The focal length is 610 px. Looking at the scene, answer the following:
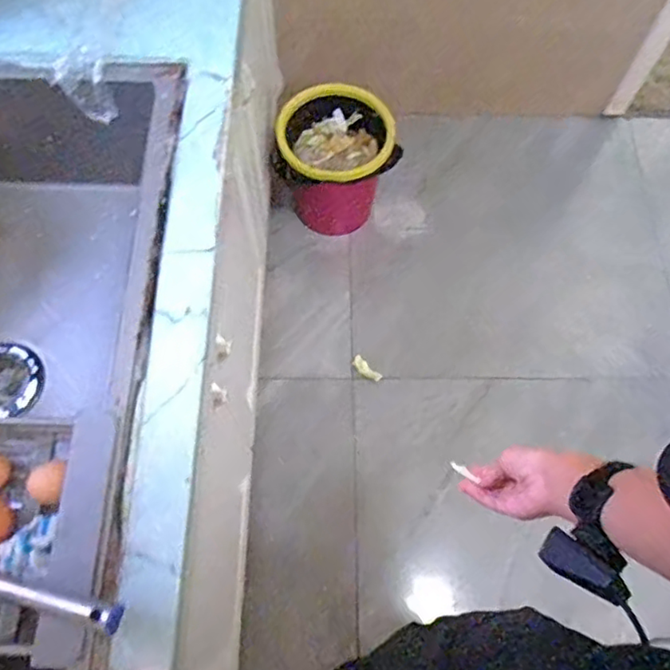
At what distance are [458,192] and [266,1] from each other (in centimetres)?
64.1

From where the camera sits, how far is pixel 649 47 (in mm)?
1489

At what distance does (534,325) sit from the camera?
1563 millimetres

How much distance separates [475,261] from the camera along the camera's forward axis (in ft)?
5.241

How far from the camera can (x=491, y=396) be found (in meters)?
1.421

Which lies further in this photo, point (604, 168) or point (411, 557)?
point (604, 168)

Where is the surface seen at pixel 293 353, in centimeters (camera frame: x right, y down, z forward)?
(-10.0, 4.5, 146.5)

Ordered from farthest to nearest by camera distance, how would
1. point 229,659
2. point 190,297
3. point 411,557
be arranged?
point 411,557, point 229,659, point 190,297

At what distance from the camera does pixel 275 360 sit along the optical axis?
1.449m

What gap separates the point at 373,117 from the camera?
136.7 cm

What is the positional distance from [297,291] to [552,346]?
2.141 ft

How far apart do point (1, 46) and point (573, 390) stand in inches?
51.16

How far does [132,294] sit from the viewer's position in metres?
0.629

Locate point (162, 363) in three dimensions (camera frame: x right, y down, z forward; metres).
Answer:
(-0.170, 0.028, 0.601)

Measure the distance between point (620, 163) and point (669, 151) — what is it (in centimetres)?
15.2

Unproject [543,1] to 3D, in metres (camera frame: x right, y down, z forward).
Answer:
(0.518, -0.826, 1.519)

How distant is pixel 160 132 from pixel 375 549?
3.154 ft

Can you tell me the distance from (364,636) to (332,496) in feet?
0.926

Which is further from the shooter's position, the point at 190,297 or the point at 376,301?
the point at 376,301

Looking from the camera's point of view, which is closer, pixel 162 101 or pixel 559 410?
pixel 162 101

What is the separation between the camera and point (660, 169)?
1640 millimetres

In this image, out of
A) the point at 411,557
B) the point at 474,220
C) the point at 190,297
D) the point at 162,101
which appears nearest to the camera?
the point at 190,297

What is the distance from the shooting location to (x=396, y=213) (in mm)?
1600
